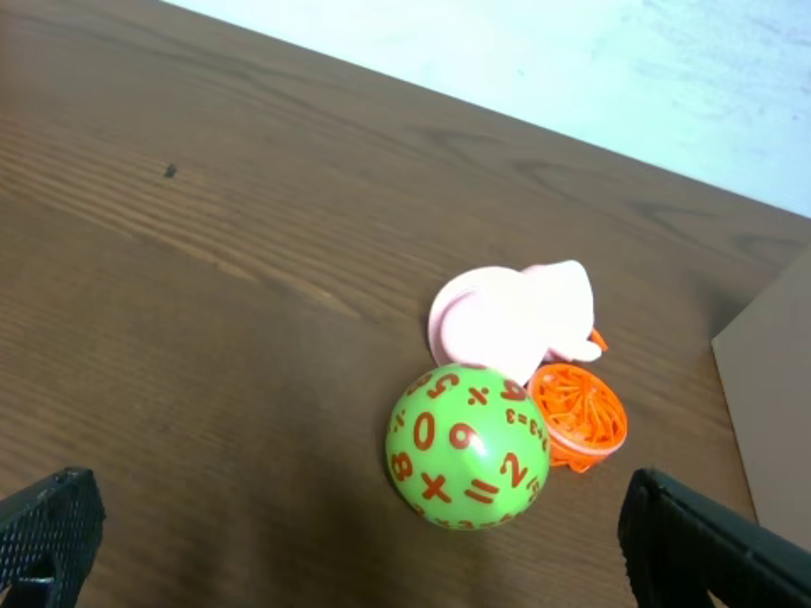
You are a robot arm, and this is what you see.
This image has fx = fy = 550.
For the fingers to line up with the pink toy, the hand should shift 7.8 cm to the right.
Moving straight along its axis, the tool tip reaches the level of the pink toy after 16.6 cm.
